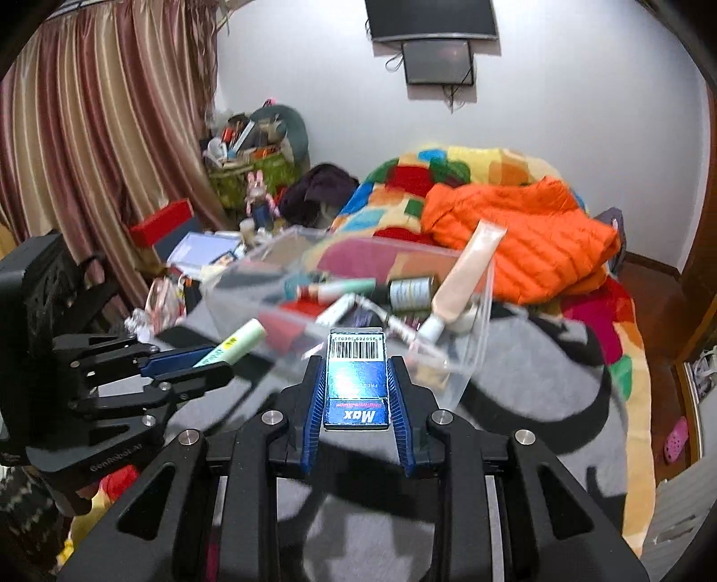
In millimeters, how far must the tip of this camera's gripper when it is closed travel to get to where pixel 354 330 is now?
21

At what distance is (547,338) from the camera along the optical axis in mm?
234

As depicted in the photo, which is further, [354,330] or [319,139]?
[319,139]

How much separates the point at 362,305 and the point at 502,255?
338mm

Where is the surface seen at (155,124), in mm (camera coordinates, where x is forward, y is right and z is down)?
(1192, -1282, -1126)

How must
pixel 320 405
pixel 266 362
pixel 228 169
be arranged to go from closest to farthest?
pixel 320 405, pixel 266 362, pixel 228 169

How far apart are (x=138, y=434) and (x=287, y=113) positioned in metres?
2.046

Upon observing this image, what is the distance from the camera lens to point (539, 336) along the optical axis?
238mm

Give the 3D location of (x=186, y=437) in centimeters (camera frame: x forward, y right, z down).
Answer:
(6.3, -4.9, 4.1)

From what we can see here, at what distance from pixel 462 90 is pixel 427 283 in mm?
1604

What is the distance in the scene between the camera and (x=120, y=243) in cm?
126.1

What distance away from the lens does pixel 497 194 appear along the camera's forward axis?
1.796ft

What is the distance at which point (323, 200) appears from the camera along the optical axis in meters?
1.000

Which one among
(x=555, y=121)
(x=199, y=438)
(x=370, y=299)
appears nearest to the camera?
(x=199, y=438)

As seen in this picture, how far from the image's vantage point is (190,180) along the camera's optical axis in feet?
5.043

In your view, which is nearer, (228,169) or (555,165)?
(555,165)

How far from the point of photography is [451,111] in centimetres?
130.5

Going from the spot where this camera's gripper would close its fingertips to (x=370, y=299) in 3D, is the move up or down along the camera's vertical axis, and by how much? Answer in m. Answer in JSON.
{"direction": "up", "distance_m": 0.034}

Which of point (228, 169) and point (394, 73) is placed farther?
point (228, 169)

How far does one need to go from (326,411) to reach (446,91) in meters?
1.775

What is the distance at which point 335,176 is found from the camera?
105.3 centimetres

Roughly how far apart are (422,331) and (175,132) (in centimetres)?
201.1

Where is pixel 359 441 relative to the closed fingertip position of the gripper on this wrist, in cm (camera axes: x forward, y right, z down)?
(6.0, 0.4, 7.3)

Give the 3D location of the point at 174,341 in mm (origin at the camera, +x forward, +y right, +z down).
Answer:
(293, -223, 55)

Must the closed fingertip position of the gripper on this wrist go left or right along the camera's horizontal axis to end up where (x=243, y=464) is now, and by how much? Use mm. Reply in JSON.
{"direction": "left", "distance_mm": 29}

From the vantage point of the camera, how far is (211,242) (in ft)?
2.969

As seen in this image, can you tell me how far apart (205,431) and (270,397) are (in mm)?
70
